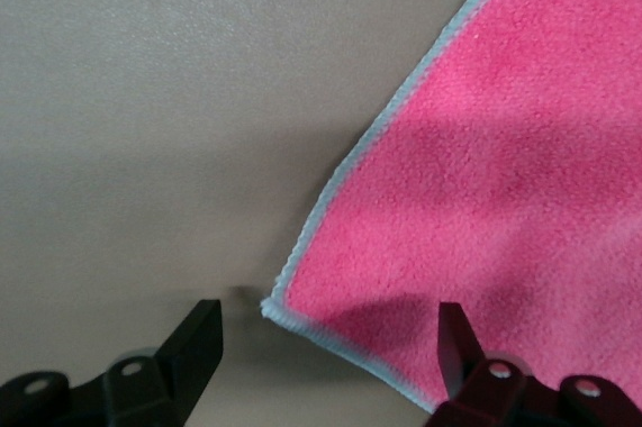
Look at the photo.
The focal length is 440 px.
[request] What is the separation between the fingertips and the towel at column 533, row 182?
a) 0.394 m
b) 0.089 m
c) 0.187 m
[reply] b
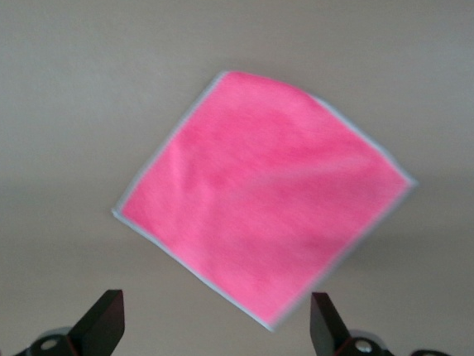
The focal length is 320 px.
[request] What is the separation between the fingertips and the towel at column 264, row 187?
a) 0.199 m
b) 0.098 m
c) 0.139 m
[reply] a
